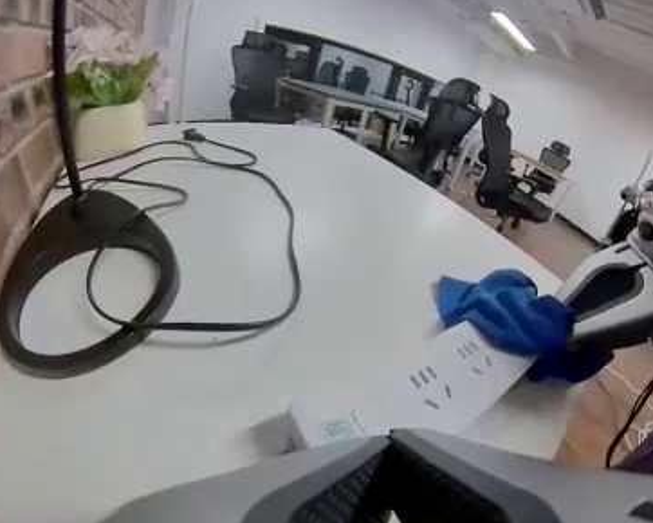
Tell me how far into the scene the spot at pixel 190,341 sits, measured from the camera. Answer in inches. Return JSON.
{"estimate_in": 6.5}
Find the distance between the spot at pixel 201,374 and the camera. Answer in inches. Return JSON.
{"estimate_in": 5.8}
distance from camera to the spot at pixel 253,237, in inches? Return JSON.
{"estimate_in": 10.5}
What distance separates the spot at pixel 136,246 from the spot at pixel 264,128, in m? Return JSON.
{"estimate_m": 0.501}
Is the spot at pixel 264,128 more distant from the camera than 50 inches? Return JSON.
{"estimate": false}
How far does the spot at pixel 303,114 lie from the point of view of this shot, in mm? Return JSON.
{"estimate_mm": 2970}
